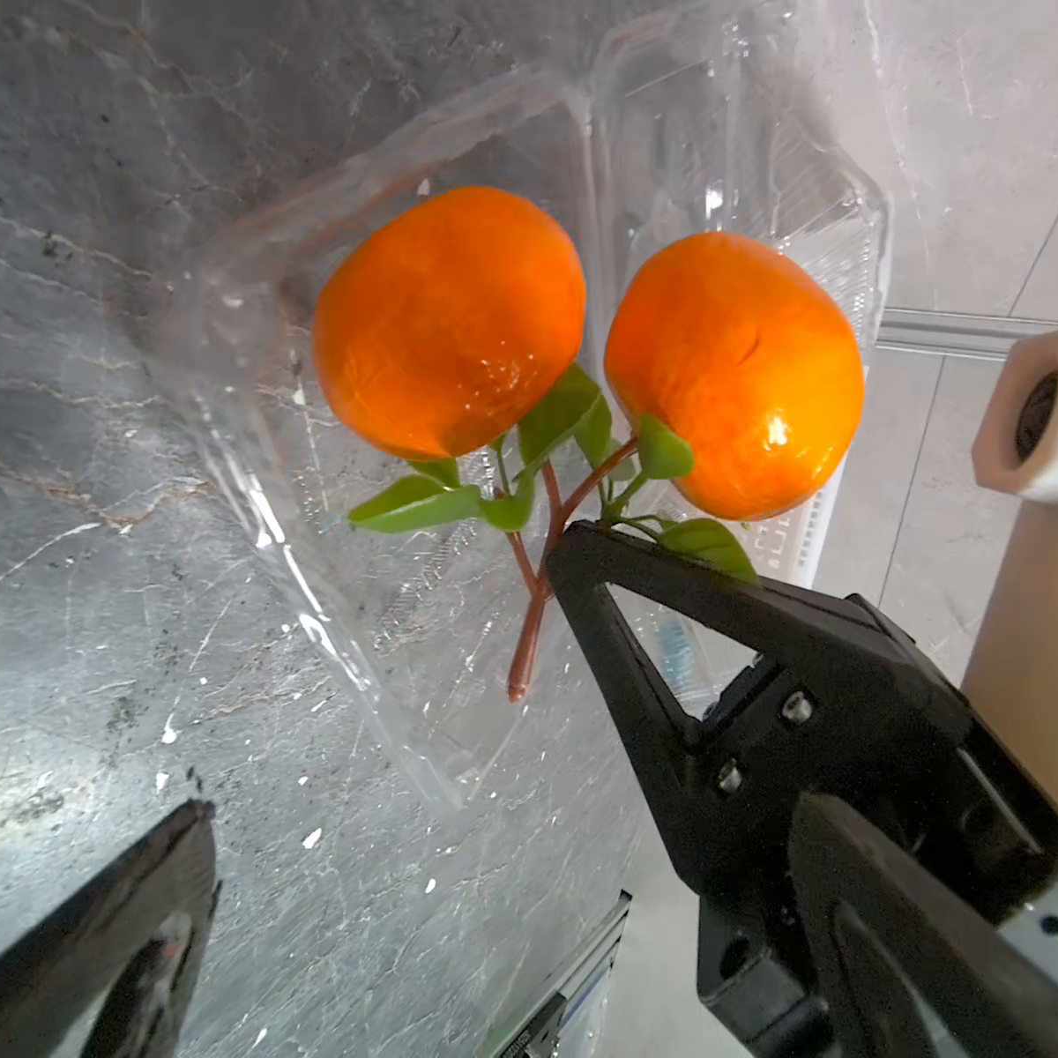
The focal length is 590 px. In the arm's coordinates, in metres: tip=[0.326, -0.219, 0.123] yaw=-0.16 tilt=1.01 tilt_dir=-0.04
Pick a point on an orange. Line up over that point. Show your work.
Orange: pixel (733, 350)
Spot straight below the gripper: (147, 632)
Gap right in the image ≈ 0.074 m
Gap up in the image ≈ 0.065 m
Image right, in the arm's axes = (cos(yaw), sin(yaw)) = (cos(-0.16), sin(-0.16)) = (0.987, -0.159)
Image up, in the arm's axes = (-sin(yaw), cos(yaw)) = (0.159, 0.987)
Move = gap right × image right + gap up × image up = 0.074 × (0.987, -0.159) + 0.065 × (0.159, 0.987) = (0.083, 0.052) m
Target = tip + move = (0.326, -0.219) + (0.083, 0.052) = (0.409, -0.167) m
Length of the move = √(0.083² + 0.052²) = 0.098 m
Lined up to begin with (within 0.02 m)? 0.098 ≥ 0.02, so no
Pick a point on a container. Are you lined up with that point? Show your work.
Container: pixel (420, 619)
Spot straight below the gripper: (147, 632)
Gap right in the image ≈ 0.100 m
Gap up in the image ≈ -0.047 m, ignoring height (the point only appears above the landing spot because of the viewpoint)
Image right, in the arm's axes = (cos(yaw), sin(yaw)) = (cos(-0.16), sin(-0.16)) = (0.987, -0.159)
Image up, in the arm's axes = (-sin(yaw), cos(yaw)) = (0.159, 0.987)
Move = gap right × image right + gap up × image up = 0.100 × (0.987, -0.159) + (-0.047) × (0.159, 0.987) = (0.091, -0.062) m
Target = tip + move = (0.326, -0.219) + (0.091, -0.062) = (0.417, -0.281) m
Length of the move = √(0.091² + (-0.062)²) = 0.110 m
Lined up (within 0.02 m)? 0.110 ≥ 0.02, so no
